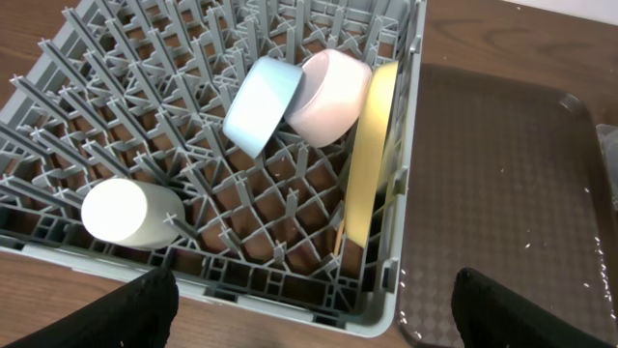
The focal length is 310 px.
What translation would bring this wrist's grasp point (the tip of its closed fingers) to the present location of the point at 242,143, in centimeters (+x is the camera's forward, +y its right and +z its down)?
(24.4, -7.3, -6.7)

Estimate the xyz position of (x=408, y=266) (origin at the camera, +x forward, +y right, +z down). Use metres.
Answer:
(0.383, 0.120, 0.112)

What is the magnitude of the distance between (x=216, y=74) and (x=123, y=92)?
0.417 feet

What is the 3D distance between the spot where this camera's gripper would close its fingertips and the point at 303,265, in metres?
0.287

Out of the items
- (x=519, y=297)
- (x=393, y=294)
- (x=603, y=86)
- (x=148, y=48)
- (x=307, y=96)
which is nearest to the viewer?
(x=519, y=297)

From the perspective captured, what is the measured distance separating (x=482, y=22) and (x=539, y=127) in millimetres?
220

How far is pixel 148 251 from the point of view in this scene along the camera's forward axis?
0.361 metres

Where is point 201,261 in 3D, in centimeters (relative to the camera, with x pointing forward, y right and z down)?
(36.2, -12.7, 10.1)

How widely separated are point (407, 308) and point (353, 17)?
443 millimetres

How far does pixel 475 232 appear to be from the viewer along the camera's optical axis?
0.407 metres

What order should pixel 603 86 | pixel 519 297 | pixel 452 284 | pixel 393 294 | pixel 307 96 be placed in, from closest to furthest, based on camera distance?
pixel 519 297 → pixel 393 294 → pixel 307 96 → pixel 452 284 → pixel 603 86

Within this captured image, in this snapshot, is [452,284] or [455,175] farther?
[455,175]

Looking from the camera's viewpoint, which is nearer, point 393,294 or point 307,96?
point 393,294

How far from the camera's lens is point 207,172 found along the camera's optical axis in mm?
403

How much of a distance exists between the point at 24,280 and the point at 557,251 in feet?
2.125

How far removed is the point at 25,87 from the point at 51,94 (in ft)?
0.245

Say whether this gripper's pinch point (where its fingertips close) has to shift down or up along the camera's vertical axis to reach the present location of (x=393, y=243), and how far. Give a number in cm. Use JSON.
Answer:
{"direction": "down", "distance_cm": 3.1}

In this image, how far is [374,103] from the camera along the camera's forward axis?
0.248m

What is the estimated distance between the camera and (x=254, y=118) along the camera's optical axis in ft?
1.034

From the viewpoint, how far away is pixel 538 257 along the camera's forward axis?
0.402 m

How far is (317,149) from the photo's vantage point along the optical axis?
0.418 metres

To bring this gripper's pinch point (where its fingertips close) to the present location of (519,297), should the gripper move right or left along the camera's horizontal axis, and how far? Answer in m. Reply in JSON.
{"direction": "right", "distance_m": 0.050}

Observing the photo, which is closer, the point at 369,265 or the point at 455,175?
the point at 369,265

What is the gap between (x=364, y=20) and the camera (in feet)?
1.685

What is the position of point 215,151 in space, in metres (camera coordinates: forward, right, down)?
(0.385, -0.117, -0.028)

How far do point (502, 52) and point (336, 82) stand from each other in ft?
1.258

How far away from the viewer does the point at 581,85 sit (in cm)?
52.4
